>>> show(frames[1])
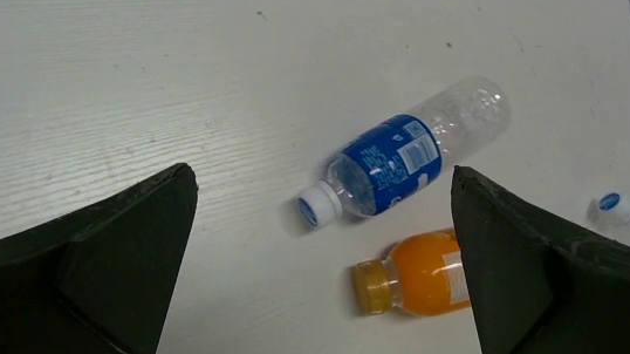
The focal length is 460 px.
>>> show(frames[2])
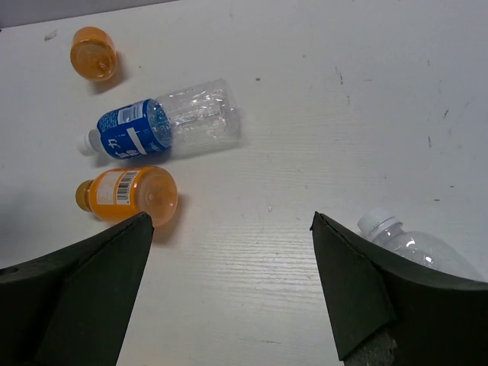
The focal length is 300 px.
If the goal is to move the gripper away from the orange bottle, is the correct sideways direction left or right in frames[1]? Left
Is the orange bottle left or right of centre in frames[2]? Left
